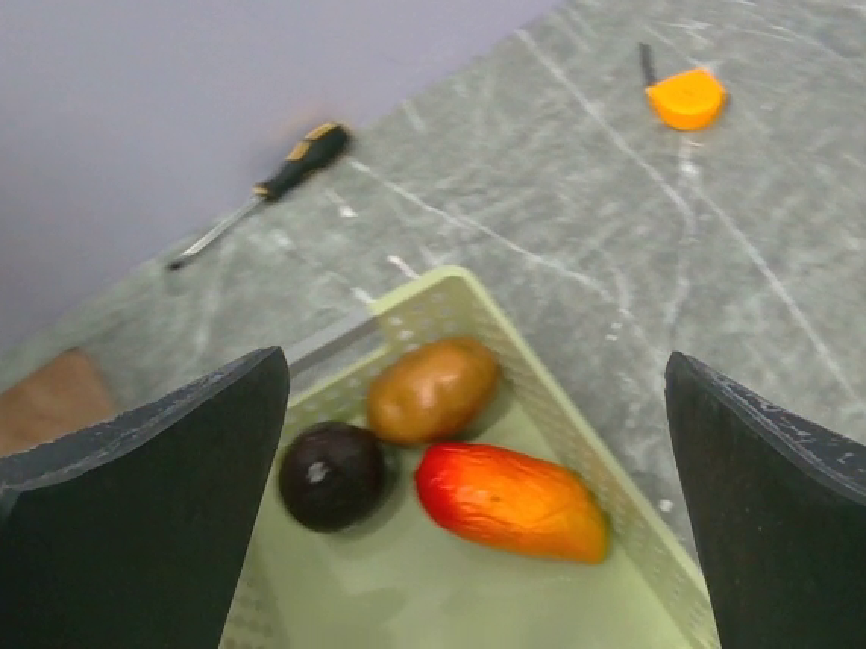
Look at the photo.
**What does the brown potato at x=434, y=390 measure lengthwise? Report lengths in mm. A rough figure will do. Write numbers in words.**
Eighty-six millimetres

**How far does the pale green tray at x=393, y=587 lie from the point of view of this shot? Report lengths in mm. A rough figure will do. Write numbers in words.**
Three hundred eighty-two millimetres

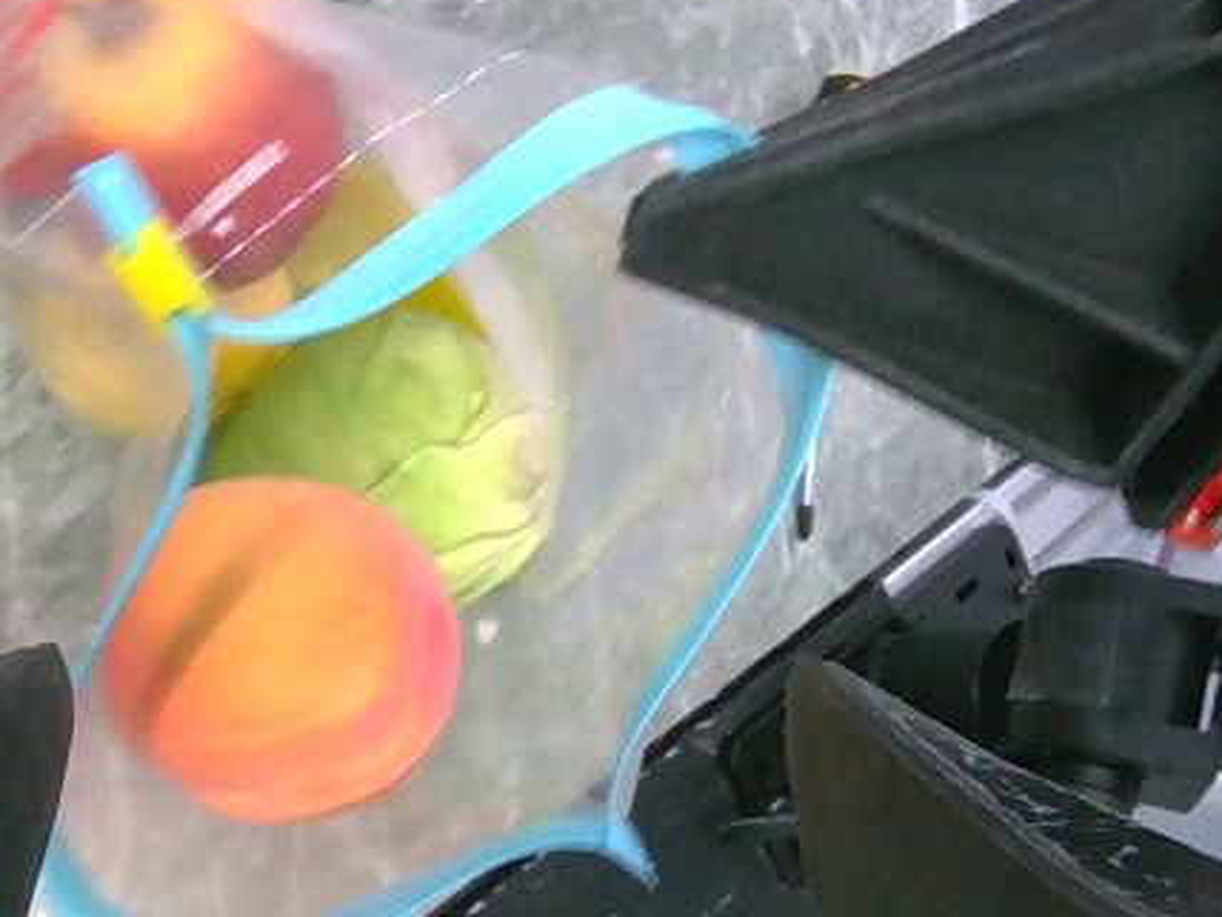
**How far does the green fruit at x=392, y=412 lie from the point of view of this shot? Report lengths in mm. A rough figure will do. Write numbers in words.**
Three hundred nine millimetres

